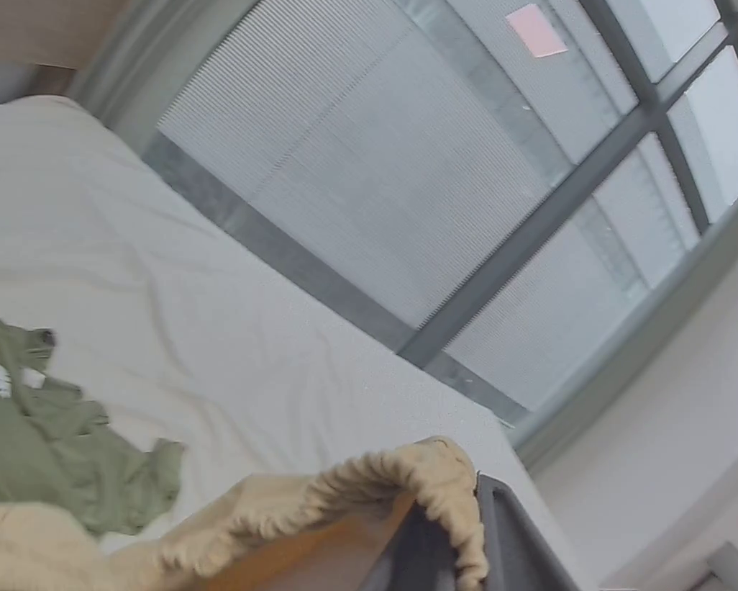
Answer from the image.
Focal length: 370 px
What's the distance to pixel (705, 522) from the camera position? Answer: About 138.8 cm.
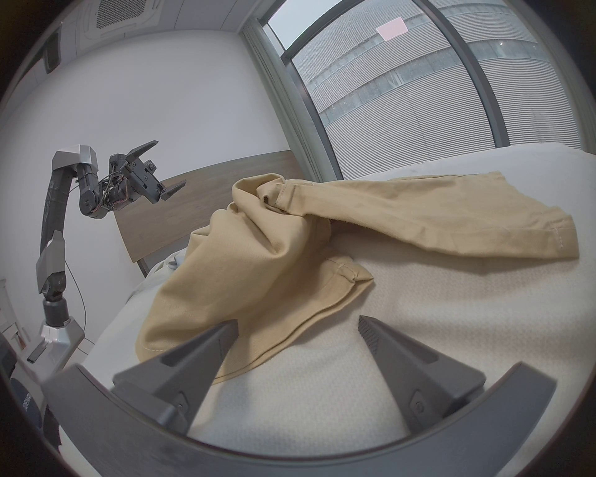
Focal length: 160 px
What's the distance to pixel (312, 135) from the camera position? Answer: About 132.0 cm.
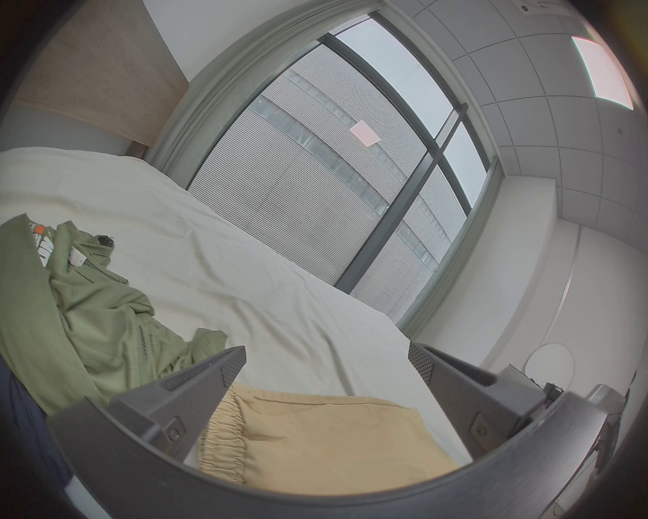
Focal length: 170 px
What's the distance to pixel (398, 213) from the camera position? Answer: About 138.1 cm.
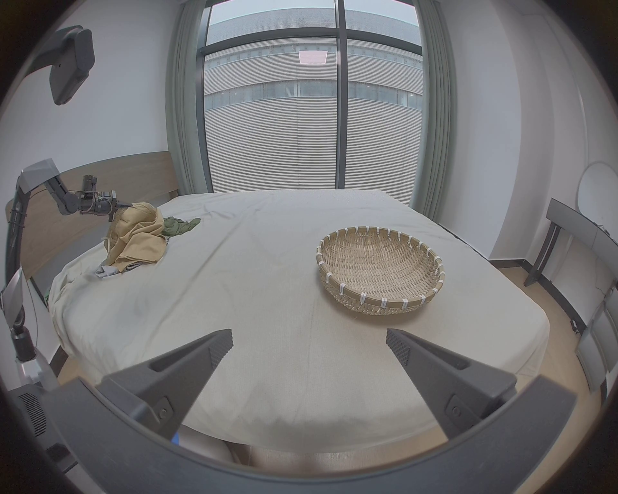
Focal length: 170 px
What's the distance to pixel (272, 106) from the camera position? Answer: About 130.9 cm.
